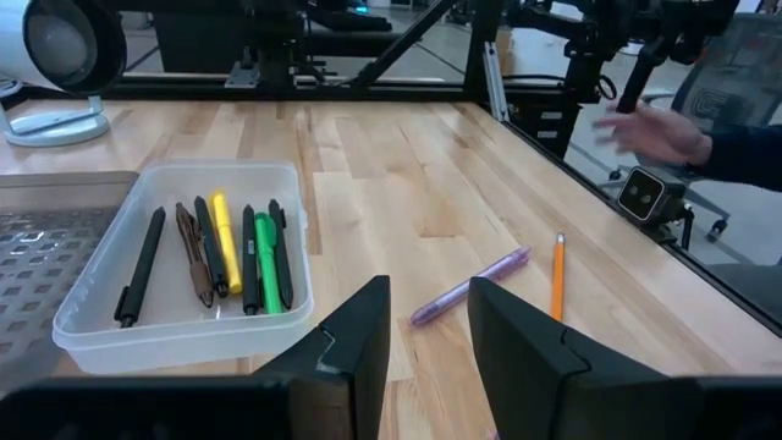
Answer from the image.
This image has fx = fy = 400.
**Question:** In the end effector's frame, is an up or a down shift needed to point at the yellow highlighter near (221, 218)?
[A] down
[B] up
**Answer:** A

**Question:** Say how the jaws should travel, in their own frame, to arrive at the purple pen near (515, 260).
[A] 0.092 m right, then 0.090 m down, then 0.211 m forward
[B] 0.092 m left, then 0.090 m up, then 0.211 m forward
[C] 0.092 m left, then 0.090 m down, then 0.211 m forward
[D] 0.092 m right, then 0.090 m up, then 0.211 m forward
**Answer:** A

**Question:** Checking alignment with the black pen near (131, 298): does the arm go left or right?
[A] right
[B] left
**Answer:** B

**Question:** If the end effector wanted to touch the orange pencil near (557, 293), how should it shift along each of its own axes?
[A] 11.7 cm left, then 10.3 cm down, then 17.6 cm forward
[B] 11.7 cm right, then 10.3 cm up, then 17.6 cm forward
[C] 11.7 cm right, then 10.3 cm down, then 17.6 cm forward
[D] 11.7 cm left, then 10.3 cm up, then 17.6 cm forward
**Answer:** C

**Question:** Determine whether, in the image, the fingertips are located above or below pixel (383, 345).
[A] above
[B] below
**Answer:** A

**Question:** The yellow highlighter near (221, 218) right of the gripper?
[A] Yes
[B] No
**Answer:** B

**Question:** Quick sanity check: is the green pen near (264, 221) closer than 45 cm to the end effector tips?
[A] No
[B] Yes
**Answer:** B

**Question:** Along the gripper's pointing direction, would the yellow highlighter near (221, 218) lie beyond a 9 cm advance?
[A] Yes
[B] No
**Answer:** A

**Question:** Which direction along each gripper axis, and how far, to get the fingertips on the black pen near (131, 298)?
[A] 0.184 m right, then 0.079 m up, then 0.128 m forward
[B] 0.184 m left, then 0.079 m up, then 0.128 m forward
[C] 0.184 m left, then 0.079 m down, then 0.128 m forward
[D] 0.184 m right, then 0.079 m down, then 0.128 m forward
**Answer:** C

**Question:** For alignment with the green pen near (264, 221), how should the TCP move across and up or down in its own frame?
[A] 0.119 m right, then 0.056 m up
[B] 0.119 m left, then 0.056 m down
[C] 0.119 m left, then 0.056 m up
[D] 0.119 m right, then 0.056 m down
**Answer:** B

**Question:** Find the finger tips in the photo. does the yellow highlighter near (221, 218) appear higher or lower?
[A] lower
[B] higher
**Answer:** B

